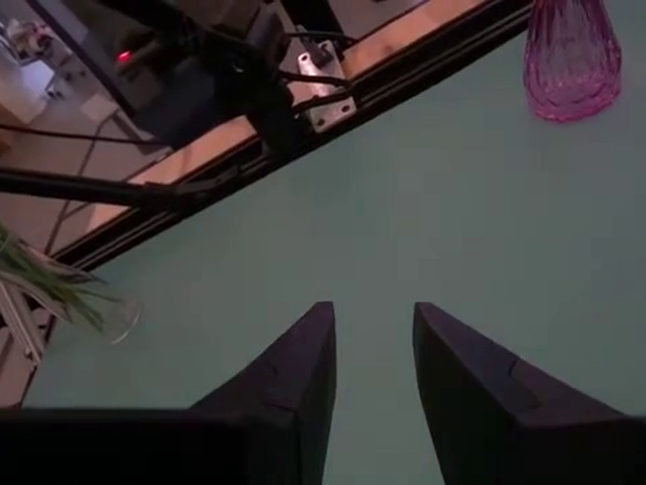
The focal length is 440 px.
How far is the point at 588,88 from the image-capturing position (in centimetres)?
32.0

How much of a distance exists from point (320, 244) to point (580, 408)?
0.336 m

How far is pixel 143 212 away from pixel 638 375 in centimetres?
53.2

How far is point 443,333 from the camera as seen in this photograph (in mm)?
86

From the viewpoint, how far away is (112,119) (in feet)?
5.248

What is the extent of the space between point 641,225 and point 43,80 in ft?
18.914

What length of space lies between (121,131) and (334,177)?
1436mm

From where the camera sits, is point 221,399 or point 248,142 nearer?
point 221,399

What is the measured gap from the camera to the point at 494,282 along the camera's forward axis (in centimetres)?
29.1

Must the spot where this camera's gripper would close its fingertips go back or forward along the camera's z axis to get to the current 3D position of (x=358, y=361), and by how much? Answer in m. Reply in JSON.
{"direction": "forward", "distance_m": 0.198}

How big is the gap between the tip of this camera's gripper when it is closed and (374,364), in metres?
0.203

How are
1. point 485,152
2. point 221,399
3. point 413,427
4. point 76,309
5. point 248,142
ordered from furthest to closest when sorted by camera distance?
point 248,142 > point 76,309 > point 485,152 > point 413,427 > point 221,399

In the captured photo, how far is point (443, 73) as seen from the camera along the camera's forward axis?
0.440m

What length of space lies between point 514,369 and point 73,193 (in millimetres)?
506

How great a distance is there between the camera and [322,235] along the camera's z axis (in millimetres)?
397

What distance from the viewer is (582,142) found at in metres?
0.321

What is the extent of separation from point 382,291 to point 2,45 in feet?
18.780

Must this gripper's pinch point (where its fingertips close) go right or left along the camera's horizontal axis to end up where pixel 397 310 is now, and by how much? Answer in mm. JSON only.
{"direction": "right", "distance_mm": 40}

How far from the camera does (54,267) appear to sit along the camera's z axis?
0.420 metres

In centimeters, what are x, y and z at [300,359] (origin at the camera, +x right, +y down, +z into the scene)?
(-0.4, 2.0, 7.4)

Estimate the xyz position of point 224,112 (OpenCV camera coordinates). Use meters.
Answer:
(-0.101, -0.132, 0.451)

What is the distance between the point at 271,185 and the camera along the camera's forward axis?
0.472 metres

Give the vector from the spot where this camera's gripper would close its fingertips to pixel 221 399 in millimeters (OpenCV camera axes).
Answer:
(-28, 2, -48)

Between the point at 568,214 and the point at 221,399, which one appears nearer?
the point at 221,399

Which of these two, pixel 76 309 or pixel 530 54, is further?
pixel 76 309

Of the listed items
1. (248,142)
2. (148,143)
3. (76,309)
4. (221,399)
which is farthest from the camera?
(148,143)

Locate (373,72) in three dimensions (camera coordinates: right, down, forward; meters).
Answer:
(0.057, -0.190, 0.488)
